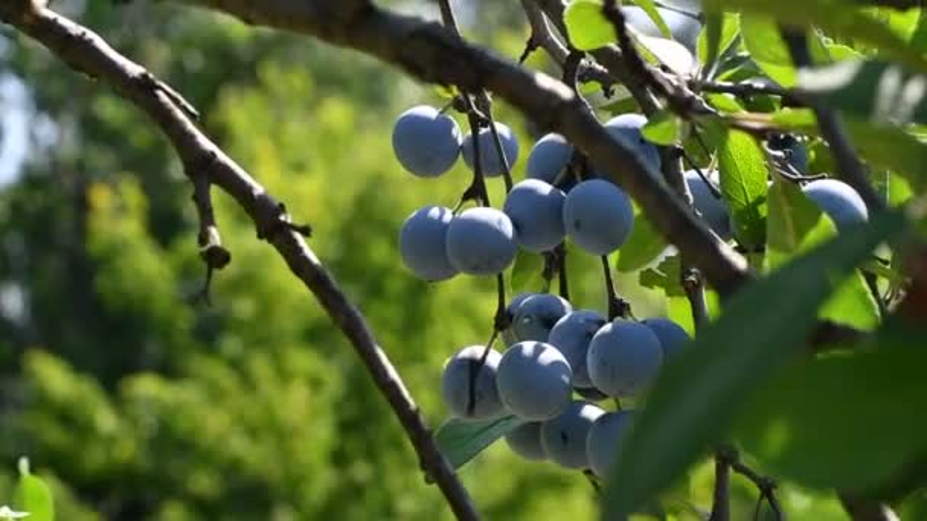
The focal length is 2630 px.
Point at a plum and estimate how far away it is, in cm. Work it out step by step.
Position in the image: (624, 358)
Edge pixels: (599, 389), (647, 328)
Apparent size = √((647 - 599)² + (389 - 328)²) = 78 px
True size ≈ 2.6 cm
Distance from the camera = focal length · true size / apparent size = 2630 · 2.6 / 78 = 87.7 cm
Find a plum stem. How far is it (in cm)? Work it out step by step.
Position in the image: (613, 297)
Edge pixels: (603, 256), (621, 317)
Apparent size = √((621 - 603)² + (317 - 256)²) = 64 px
True size ≈ 2.3 cm
Distance from the camera = focal length · true size / apparent size = 2630 · 2.3 / 64 = 94.5 cm
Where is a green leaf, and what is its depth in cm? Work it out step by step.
Position in the image: (804, 236)
Edge pixels: (770, 189), (868, 328)
Apparent size = √((868 - 770)² + (328 - 189)²) = 170 px
True size ≈ 4.7 cm
Distance from the camera = focal length · true size / apparent size = 2630 · 4.7 / 170 = 72.7 cm
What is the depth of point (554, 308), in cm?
96.5
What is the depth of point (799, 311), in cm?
54.8
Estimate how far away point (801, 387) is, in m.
0.552
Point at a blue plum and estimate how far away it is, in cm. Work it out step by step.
Position in the image: (534, 381)
Edge pixels: (519, 343), (548, 419)
Apparent size = √((548 - 519)² + (419 - 343)²) = 81 px
True size ≈ 2.8 cm
Distance from the camera = focal length · true size / apparent size = 2630 · 2.8 / 81 = 90.9 cm
